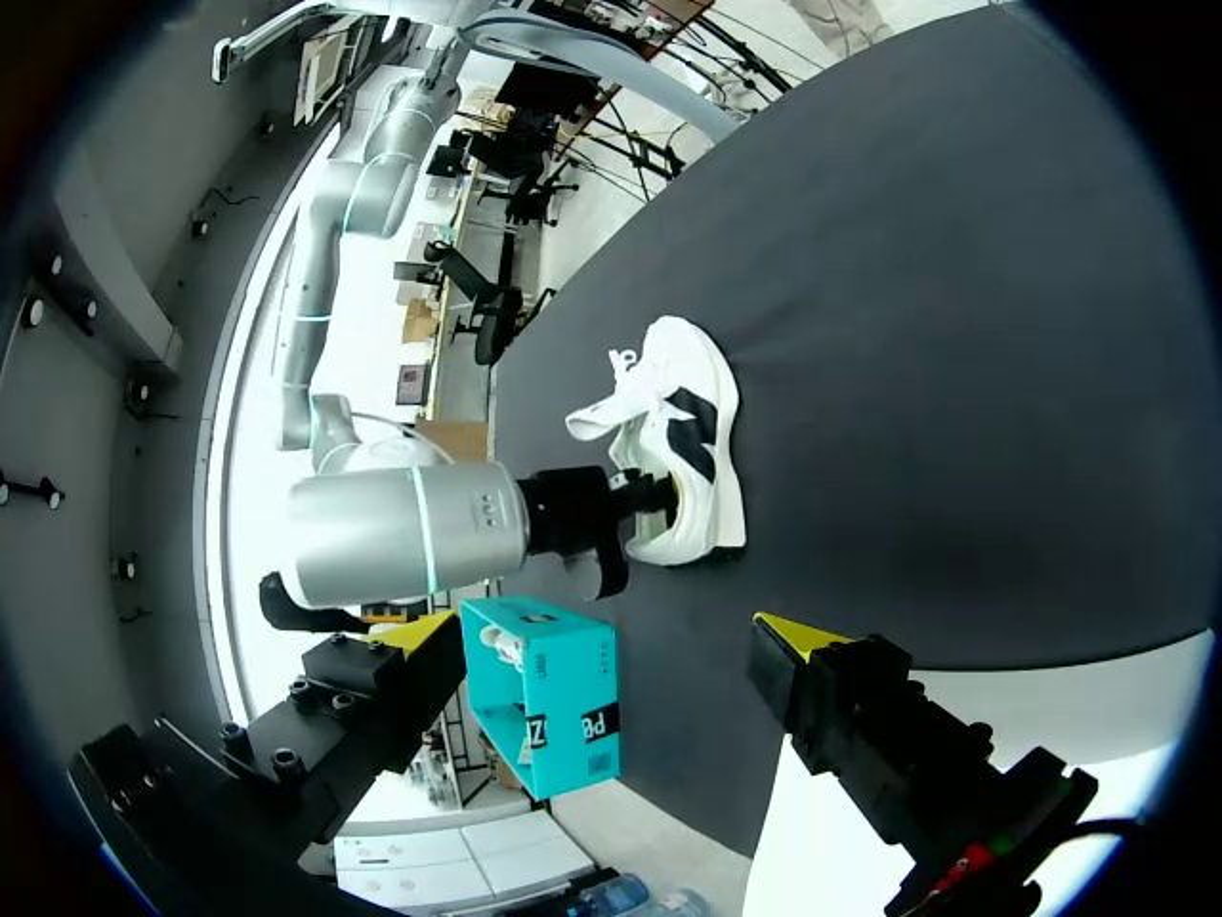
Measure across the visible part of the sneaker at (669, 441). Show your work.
Real span ≈ 24.7 cm
Edge pixels: (626, 352), (721, 548)
Apparent span = sqrt((721 - 626)^2 + (548 - 352)^2) = 218 px
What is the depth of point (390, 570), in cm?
23.7
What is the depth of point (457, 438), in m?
2.54
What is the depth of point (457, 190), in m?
3.52
